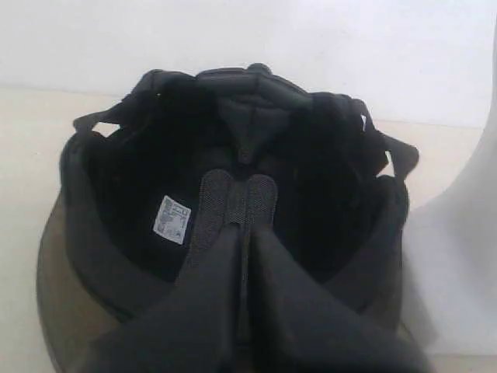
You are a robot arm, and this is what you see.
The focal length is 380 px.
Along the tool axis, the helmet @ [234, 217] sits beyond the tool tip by 234 mm.
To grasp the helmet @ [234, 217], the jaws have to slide left.
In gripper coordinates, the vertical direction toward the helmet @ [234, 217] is down.
